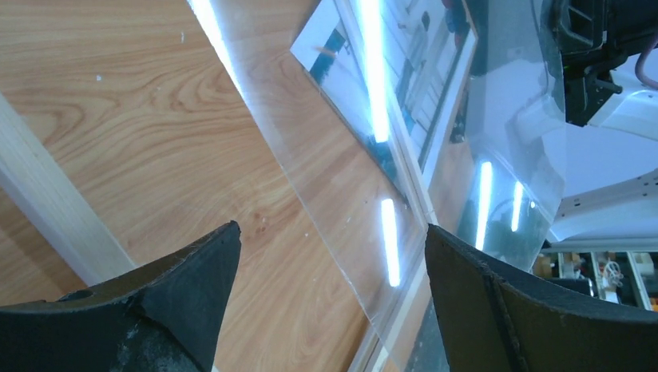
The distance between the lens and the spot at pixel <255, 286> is 247 mm.
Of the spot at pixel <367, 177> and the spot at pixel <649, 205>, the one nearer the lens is the spot at pixel <367, 177>.
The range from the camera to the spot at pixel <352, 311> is 343 mm.
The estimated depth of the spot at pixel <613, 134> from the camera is 772 mm.
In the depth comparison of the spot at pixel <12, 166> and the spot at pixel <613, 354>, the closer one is the spot at pixel <613, 354>.
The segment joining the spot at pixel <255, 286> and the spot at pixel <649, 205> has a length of 576 mm.
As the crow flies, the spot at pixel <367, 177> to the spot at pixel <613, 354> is 353 mm.
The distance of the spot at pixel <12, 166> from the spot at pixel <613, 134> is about 1010 mm.
